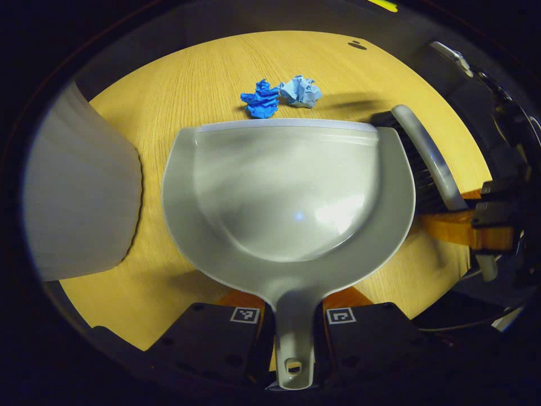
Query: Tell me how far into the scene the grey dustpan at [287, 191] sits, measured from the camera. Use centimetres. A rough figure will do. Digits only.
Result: 14
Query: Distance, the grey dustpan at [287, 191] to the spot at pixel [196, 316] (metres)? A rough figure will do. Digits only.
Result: 0.11
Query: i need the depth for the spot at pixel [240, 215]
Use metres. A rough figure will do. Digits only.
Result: 0.14
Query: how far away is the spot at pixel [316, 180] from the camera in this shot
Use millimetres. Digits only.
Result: 135
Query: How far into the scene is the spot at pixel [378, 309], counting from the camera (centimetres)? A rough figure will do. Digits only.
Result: 6
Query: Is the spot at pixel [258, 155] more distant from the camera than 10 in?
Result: No
